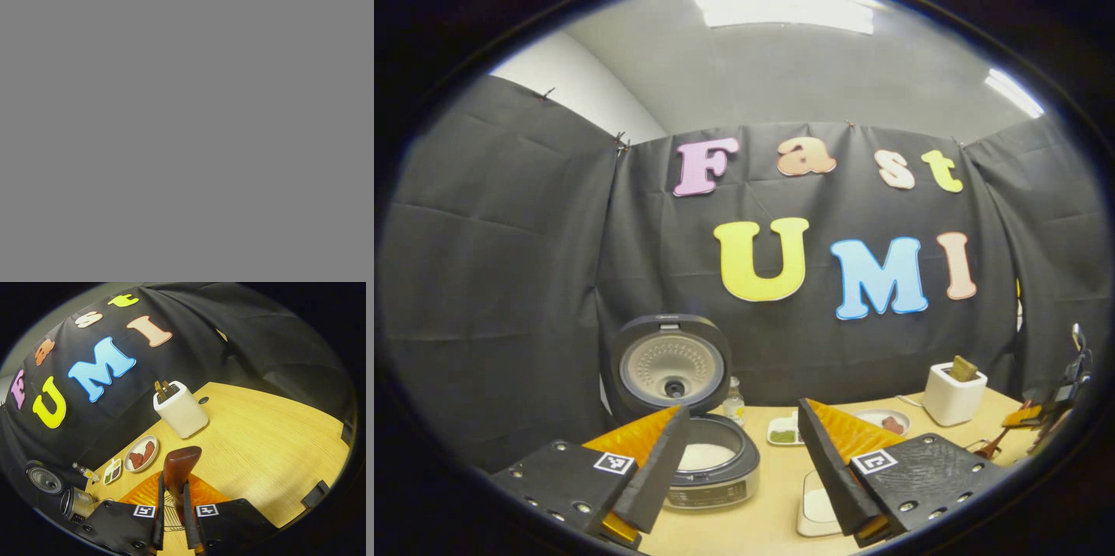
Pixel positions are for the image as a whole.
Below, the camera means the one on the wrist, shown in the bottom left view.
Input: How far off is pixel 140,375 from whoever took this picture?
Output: 24.1 inches
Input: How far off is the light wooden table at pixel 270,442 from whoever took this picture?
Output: 9.3 inches
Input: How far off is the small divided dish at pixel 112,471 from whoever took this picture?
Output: 19.8 inches
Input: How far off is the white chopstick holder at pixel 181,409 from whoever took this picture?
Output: 14.7 inches
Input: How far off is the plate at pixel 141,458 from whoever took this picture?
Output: 18.3 inches
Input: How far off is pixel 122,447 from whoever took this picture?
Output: 27.5 inches
